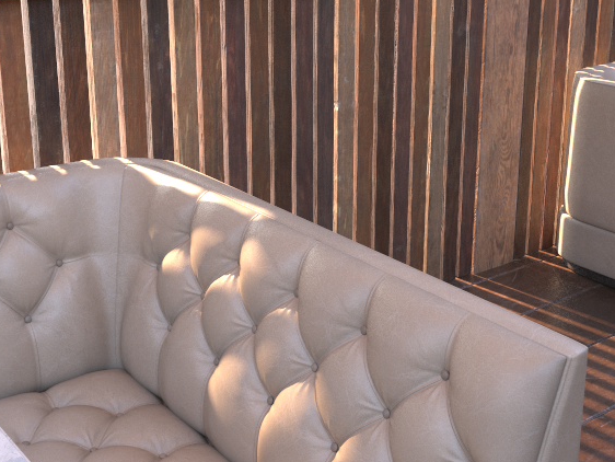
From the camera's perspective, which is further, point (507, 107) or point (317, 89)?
point (507, 107)

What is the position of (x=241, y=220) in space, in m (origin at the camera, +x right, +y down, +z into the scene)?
(-0.17, -0.03, 2.44)

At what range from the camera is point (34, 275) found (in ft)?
8.78

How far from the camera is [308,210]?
3.59m

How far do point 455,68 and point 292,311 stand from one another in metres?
1.92

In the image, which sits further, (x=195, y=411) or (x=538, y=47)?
(x=538, y=47)

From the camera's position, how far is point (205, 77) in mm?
3155

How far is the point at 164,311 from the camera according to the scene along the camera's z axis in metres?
2.64

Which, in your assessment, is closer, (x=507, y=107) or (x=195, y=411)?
(x=195, y=411)

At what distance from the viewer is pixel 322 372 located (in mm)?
2123

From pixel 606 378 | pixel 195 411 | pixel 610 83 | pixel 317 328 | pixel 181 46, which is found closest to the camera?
pixel 317 328

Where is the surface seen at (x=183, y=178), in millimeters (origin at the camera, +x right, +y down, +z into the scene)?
(-348, -146, 2701)

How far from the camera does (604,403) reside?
3.26 m

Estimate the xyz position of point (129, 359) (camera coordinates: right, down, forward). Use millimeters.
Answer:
(-504, 363, 2757)

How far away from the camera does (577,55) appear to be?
14.1 feet

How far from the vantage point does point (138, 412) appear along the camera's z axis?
2583 mm

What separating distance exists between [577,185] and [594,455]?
146cm

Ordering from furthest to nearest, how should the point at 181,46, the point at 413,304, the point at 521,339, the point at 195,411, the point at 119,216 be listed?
1. the point at 181,46
2. the point at 119,216
3. the point at 195,411
4. the point at 413,304
5. the point at 521,339

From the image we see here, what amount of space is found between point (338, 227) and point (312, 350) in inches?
61.5

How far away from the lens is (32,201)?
268 cm

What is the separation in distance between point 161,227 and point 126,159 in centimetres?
33

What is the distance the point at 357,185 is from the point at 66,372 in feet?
4.63

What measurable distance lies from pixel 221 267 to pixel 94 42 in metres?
0.89
